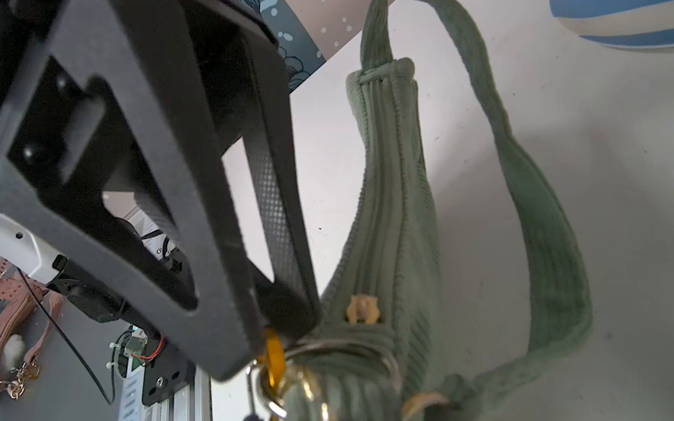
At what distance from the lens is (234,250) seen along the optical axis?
7.5 centimetres

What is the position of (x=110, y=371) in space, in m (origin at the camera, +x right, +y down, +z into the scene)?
(-0.289, 0.191, 0.449)

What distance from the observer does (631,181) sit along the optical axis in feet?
0.88

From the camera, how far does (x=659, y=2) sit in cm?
32.5

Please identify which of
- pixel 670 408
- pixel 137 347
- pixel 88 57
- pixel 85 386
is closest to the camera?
pixel 88 57

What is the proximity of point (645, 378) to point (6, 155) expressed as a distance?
27.8 cm

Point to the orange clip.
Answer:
(274, 354)

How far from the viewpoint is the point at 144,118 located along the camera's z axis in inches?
2.76

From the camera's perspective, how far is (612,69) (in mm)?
320

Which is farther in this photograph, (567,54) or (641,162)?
(567,54)

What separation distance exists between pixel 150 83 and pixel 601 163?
298 mm

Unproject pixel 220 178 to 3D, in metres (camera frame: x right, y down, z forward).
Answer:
(-0.024, -0.006, 0.076)

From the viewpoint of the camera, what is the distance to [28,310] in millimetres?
680

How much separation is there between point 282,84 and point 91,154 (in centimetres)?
5.3

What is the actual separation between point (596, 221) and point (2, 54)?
30.1cm

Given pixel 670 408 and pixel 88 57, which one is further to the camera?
pixel 670 408

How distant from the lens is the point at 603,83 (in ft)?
1.04

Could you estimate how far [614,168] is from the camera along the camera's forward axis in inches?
10.95
